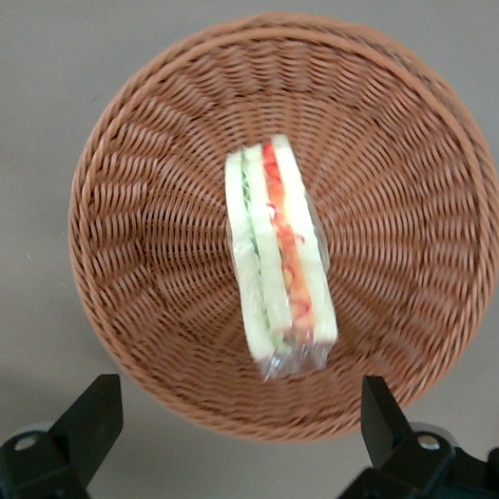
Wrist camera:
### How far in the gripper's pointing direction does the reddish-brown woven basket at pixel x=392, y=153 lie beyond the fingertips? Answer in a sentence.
The remaining forward travel before the fingers are even with the reddish-brown woven basket is 15.8 cm.

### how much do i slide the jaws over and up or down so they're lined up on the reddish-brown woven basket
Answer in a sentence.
Before approaching the reddish-brown woven basket, the arm must first move 10.0 cm to the right and 10.0 cm up.

